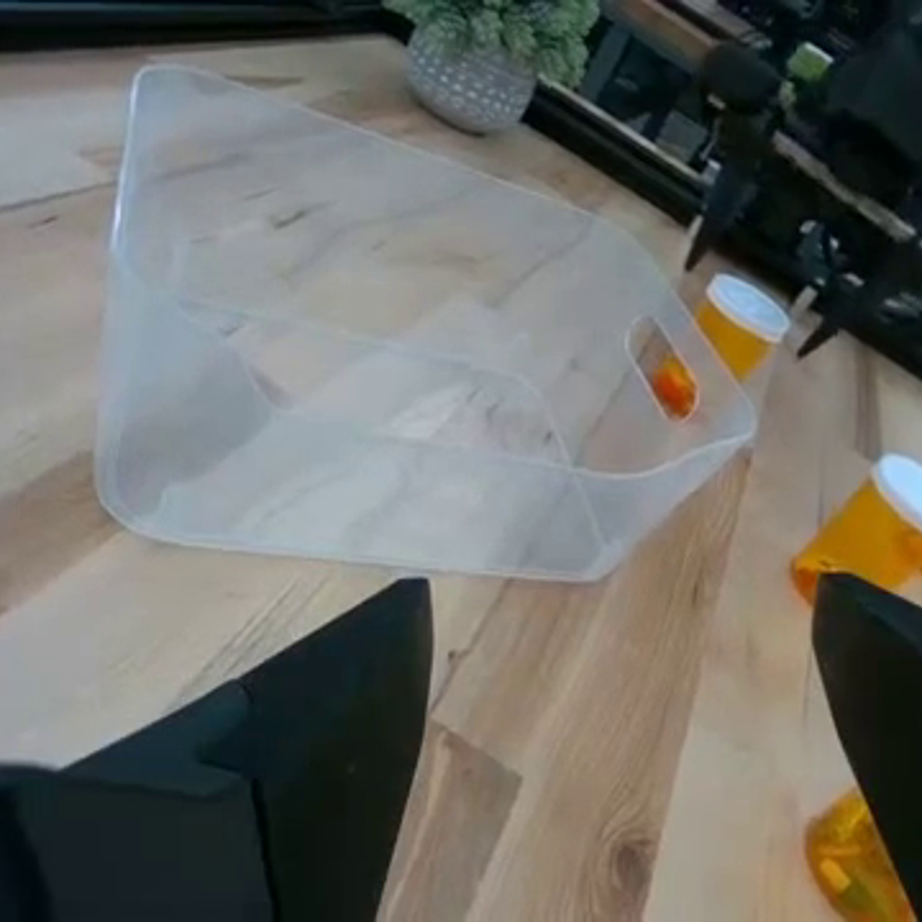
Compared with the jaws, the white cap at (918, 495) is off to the right.
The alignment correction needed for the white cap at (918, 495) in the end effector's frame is 13.6 cm to the right and 7.0 cm down.
